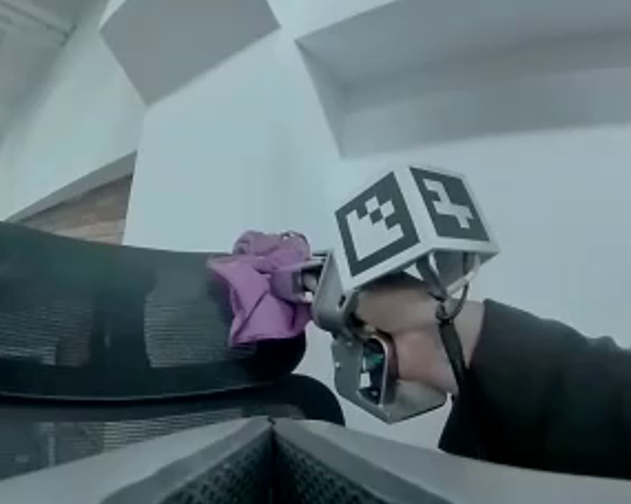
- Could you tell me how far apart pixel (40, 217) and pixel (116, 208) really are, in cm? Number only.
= 115.4
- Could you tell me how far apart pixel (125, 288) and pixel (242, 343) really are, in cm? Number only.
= 14.0
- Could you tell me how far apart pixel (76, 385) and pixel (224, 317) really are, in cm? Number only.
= 16.8
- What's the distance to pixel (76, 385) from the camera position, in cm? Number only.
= 24.2
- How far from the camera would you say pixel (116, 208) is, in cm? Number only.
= 115.5
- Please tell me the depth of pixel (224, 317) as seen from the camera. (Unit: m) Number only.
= 0.359
